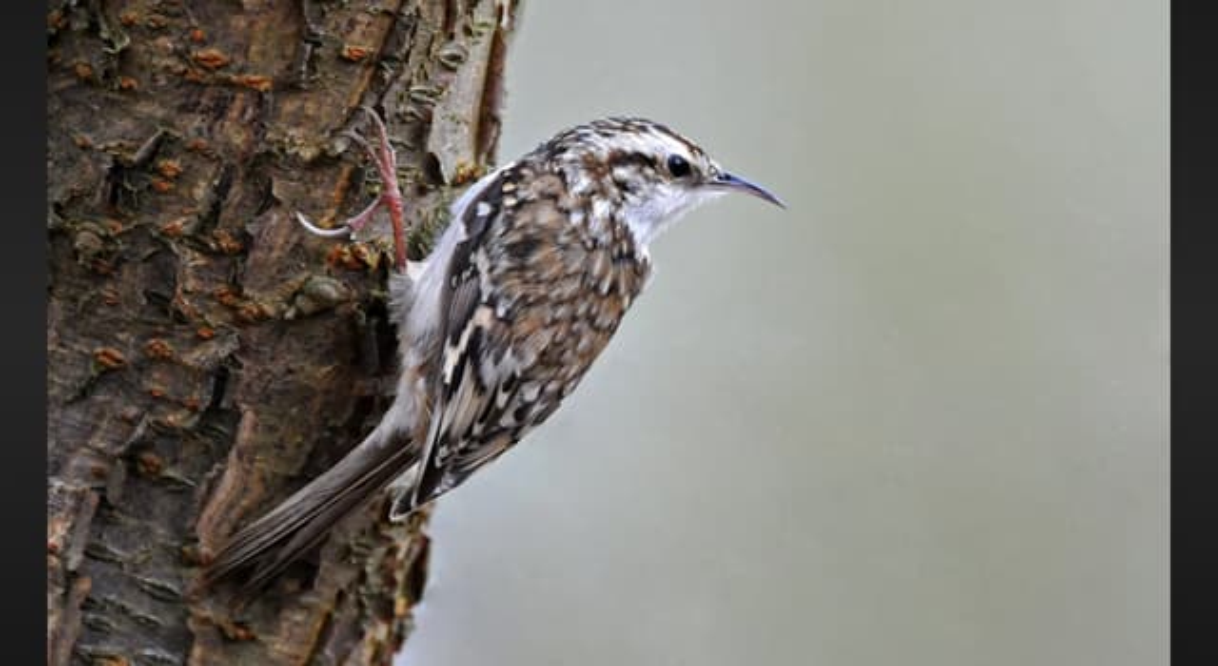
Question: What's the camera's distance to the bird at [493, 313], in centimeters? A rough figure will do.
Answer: ~35 cm.

